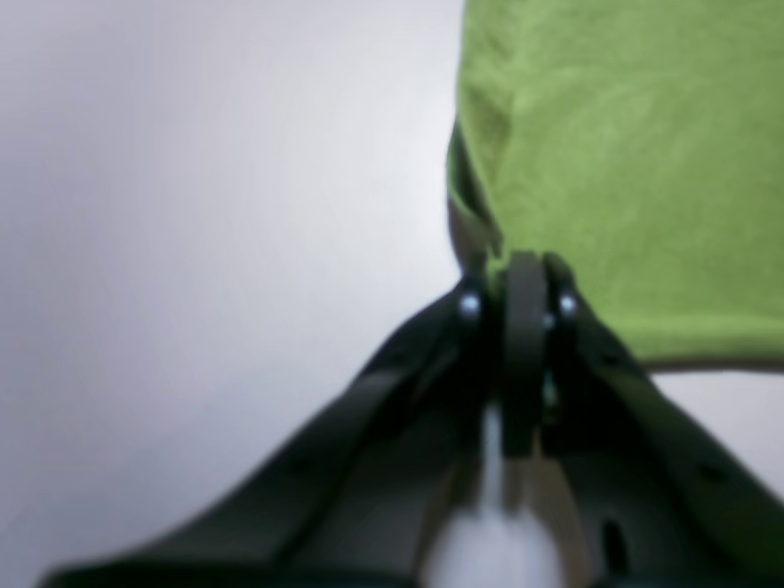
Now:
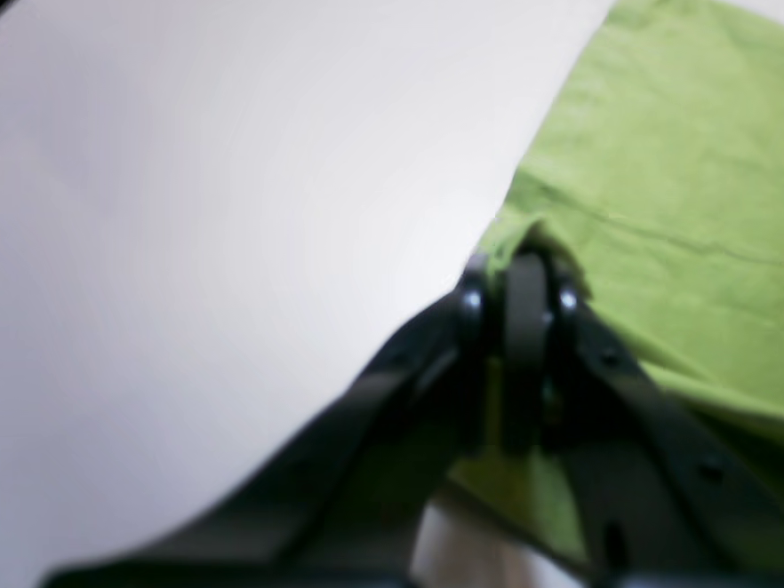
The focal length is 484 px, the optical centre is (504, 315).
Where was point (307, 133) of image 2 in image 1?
out of view
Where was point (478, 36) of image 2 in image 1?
out of view
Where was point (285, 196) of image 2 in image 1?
out of view
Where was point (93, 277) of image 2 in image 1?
out of view
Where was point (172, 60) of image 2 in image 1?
out of view
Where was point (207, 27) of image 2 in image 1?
out of view
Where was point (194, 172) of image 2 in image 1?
out of view
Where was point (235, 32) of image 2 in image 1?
out of view
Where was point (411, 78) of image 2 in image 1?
out of view
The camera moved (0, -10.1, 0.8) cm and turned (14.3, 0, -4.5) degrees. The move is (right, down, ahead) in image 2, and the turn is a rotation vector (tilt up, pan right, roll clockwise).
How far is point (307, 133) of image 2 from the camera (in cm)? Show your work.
Match in image 1: out of view, so can't triangulate
Estimated depth ≈ 22.0 cm
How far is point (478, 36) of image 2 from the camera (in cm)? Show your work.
Match in image 1: out of view, so can't triangulate
Estimated depth ≈ 26.3 cm
